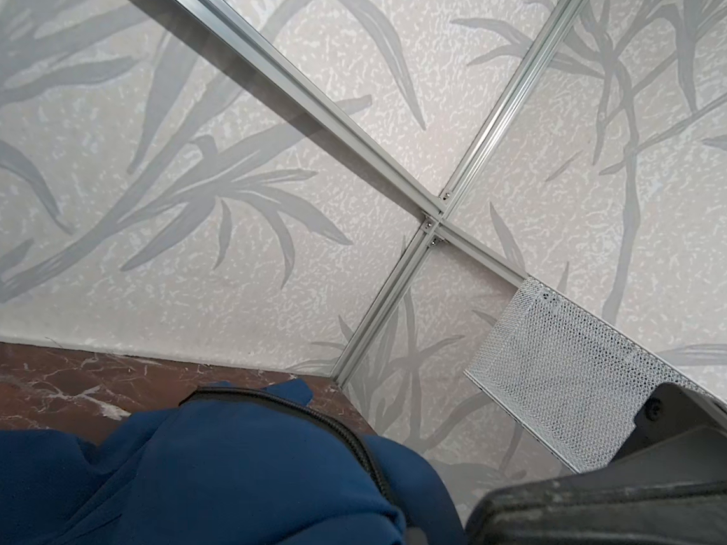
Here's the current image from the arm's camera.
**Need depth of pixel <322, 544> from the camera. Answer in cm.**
8.2 cm

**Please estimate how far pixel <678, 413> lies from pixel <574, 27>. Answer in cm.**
87.8 cm

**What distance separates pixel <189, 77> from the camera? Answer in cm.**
51.0 cm

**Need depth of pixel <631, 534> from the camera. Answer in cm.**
8.5 cm

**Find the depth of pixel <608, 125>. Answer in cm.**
72.8 cm

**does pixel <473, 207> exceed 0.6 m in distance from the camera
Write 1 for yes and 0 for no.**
1

